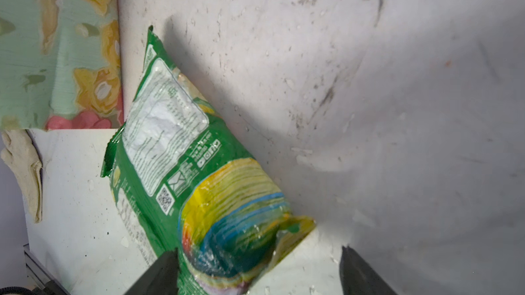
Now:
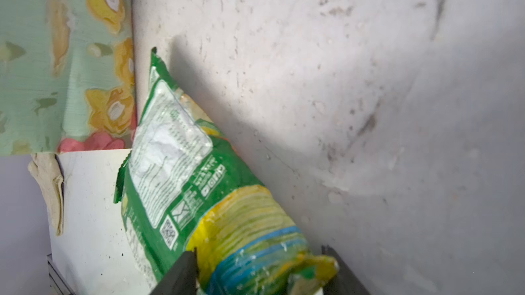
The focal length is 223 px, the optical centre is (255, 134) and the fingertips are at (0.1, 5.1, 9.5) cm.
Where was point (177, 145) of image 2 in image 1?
[174, 120]
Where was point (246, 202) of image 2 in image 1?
[239, 172]
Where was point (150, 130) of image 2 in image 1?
[147, 105]
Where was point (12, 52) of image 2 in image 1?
[2, 27]
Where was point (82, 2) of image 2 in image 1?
out of view
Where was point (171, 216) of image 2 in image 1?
[167, 185]
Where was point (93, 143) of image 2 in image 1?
[80, 121]
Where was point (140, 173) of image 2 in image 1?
[136, 146]
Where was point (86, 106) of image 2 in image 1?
[73, 85]
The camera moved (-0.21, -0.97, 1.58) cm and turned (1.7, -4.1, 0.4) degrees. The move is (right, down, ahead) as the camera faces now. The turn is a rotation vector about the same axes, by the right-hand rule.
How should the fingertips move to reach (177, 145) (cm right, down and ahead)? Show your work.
Match in image 1: (174, 120)
Lens distortion: small, but non-square pixels can throw off triangulation
Depth ≈ 10.7 cm
Right of the camera = (x - centre x) × depth / focal length = (177 - 255) × 10.7 / 223 = -3.7 cm
Down from the camera = (y - centre y) × depth / focal length = (145 - 134) × 10.7 / 223 = 0.5 cm
Offset = (right, down, depth) - fingertips = (-3.7, 0.5, 10.7) - (0.1, 5.1, 9.5) = (-3.8, -4.6, 1.2) cm
Between the fingers? no
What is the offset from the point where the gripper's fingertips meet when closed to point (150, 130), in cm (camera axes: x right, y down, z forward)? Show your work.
Match in image 1: (147, 105)
Lens distortion: small, but non-square pixels can throw off triangulation
Depth ≈ 11.8 cm
Right of the camera = (x - centre x) × depth / focal length = (150 - 255) × 11.8 / 223 = -5.6 cm
Down from the camera = (y - centre y) × depth / focal length = (130 - 134) × 11.8 / 223 = -0.2 cm
Offset = (right, down, depth) - fingertips = (-5.6, -0.2, 11.8) - (0.1, 5.1, 9.5) = (-5.7, -5.3, 2.3) cm
Between the fingers? no
